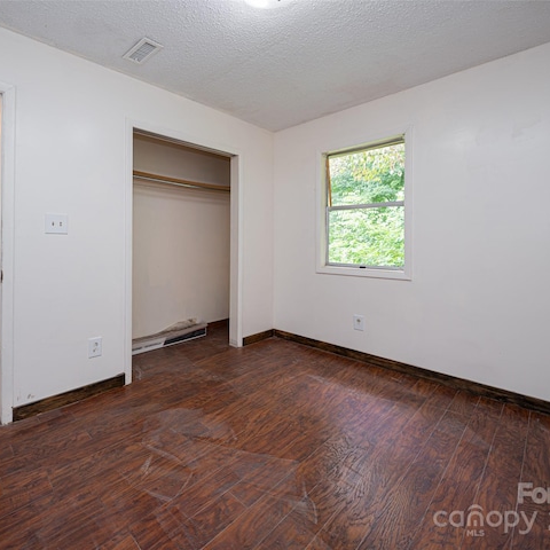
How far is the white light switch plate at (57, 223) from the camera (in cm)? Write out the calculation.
Opposite edges: (44, 224), (67, 224)
Physical size ≈ 16.2 cm
Size in the image = 67 - 44 = 23 px
Focal length ≈ 320 px
Depth = focal length · physical size / size in the image = 320 · 16.2 / 23 = 225.4 cm
